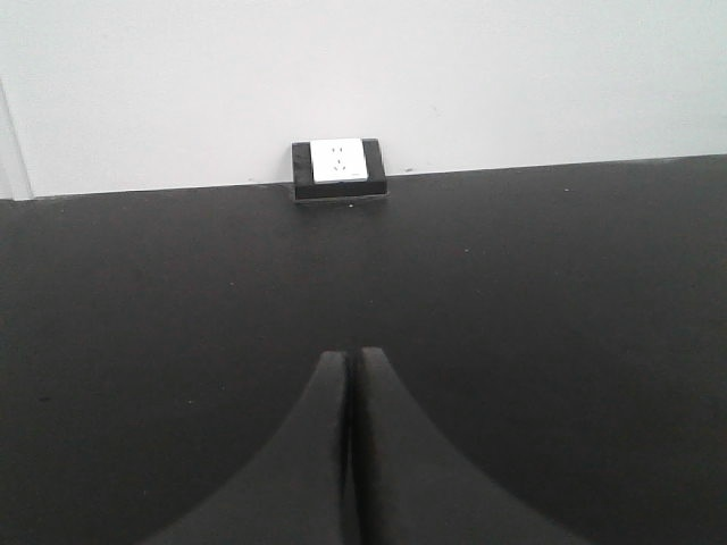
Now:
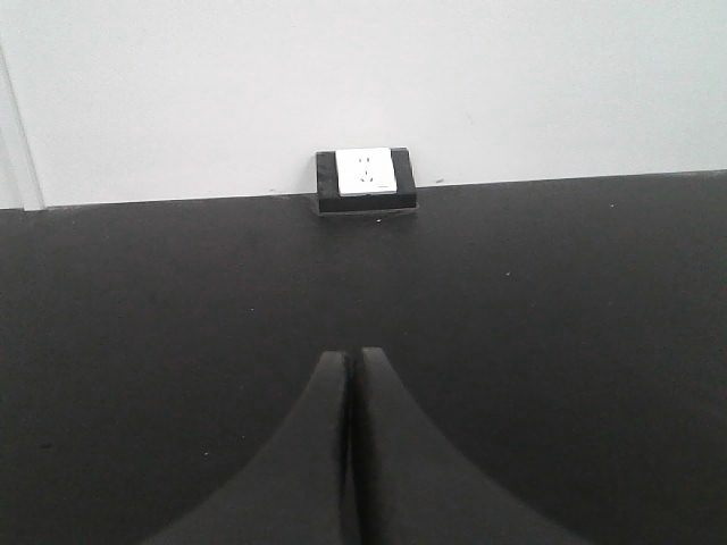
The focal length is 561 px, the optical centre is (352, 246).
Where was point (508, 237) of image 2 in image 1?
[469, 220]
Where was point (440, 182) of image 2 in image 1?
[409, 171]
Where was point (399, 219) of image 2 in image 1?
[370, 205]
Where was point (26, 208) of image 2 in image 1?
[15, 198]
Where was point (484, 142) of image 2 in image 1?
[450, 133]
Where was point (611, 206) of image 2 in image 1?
[566, 190]
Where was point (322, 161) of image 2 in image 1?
[297, 151]
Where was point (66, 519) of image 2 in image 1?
[68, 459]
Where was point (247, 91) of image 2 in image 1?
[225, 85]
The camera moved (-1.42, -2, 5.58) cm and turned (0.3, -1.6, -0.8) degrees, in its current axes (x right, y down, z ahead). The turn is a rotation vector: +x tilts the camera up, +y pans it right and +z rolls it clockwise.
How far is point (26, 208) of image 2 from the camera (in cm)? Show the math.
In image 1: (15, 198)
Lens distortion: small
Without the rotation = (15, 198) rotated by (-0.3, 1.6, 0.8) degrees = (37, 197)
Parallax in x = 37 - 26 = 11 px
Pixels from centre = 37 - 352 = -315 px
Depth = (focal length × move right - pixels from centre × move ahead) / parallax = (561 × (-1.42) - (-315) × 5.58) / 11 = (-796.62 - (-1757.7)) / 11 = 961.08 / 11 = 87.4 cm
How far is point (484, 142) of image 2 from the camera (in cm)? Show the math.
In image 1: (450, 133)
Lens distortion: small
Without the rotation = (450, 133) rotated by (-0.3, 1.6, 0.8) degrees = (468, 137)
Parallax in x = 468 - 484 = -16 px
Pixels from centre = 468 - 352 = 116 px
Depth = (focal length × move right - pixels from centre × move ahead) / parallax = (561 × (-1.42) - 116 × 5.58) / (-16) = (-796.62 - 647.28) / (-16) = -1443.9 / (-16) = 90.2 cm
